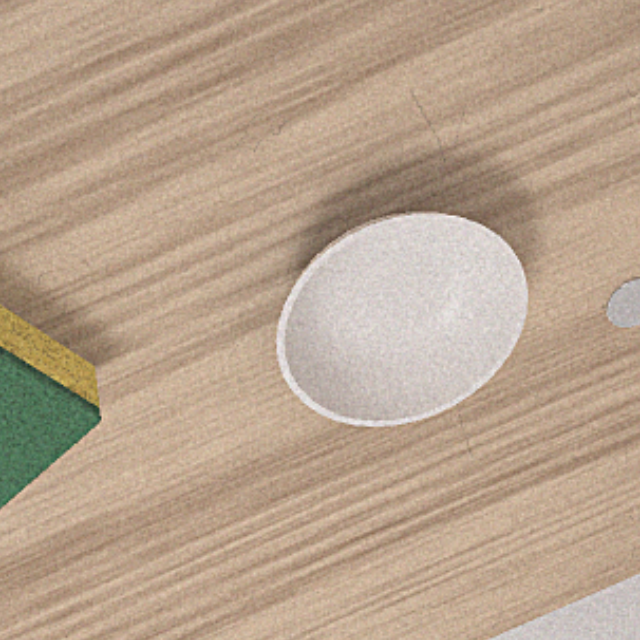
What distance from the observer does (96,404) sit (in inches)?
15.70

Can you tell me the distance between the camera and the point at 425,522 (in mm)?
517

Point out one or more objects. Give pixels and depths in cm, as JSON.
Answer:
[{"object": "coin", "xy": [634, 300], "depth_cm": 46.1}, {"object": "bowl", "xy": [402, 320], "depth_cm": 43.5}]

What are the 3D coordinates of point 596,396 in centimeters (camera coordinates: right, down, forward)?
(12.7, 3.5, 49.3)

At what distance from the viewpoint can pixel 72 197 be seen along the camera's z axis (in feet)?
1.231

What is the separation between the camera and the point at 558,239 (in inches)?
17.10

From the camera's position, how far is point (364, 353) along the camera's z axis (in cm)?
43.8

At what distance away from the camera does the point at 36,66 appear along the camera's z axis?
0.346m

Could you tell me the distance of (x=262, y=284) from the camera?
41.4cm

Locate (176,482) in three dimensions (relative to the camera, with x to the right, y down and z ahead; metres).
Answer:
(-0.061, 0.069, 0.464)

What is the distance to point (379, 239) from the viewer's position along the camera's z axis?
16.11 inches

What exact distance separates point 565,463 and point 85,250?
254 mm
